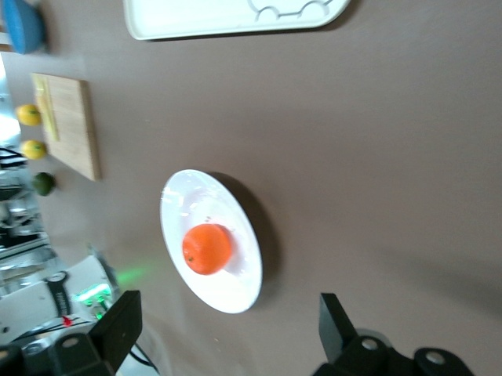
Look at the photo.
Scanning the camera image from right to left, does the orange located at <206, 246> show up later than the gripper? yes
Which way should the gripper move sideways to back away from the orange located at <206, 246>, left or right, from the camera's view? right
